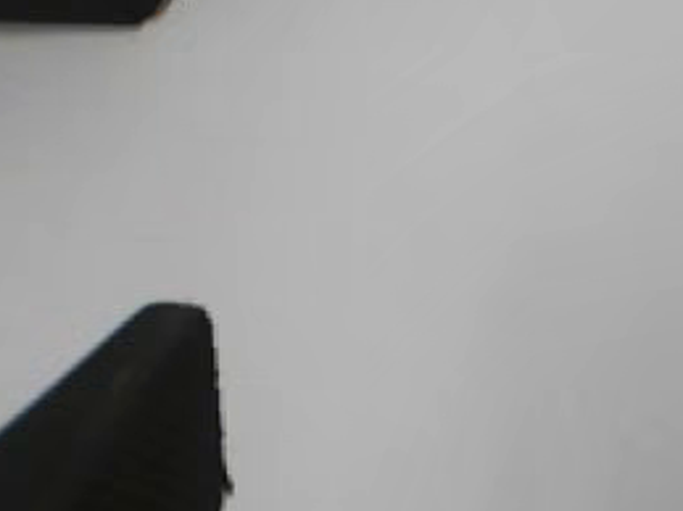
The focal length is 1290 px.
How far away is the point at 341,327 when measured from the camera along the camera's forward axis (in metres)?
0.37

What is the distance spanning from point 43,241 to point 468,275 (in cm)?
12.5

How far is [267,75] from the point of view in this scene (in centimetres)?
41.5

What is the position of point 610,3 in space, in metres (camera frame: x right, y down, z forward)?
(0.087, -0.082, 0.409)

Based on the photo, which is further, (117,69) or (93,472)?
(117,69)

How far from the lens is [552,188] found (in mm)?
379

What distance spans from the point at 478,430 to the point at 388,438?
24 mm

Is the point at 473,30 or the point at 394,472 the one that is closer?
the point at 394,472

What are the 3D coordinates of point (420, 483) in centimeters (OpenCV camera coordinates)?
(2.1, 5.9, 34.4)

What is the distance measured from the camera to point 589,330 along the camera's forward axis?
356 millimetres

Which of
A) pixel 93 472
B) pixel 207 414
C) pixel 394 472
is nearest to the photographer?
pixel 93 472

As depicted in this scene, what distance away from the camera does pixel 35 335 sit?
38.3cm

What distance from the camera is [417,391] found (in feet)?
1.17

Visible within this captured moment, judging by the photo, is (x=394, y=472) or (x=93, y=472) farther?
(x=394, y=472)

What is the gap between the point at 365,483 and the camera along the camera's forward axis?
0.35 m

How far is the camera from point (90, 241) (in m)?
0.40

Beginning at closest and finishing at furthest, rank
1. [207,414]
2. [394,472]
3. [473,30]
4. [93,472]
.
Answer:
[93,472], [207,414], [394,472], [473,30]

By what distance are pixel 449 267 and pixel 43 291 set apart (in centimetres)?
11.5

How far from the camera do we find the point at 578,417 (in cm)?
34.5

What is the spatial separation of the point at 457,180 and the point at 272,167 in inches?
2.21

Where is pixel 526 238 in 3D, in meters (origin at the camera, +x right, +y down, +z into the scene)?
(0.053, -0.005, 0.373)

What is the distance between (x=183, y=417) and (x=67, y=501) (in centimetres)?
2.3

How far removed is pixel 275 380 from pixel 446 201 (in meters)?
0.07
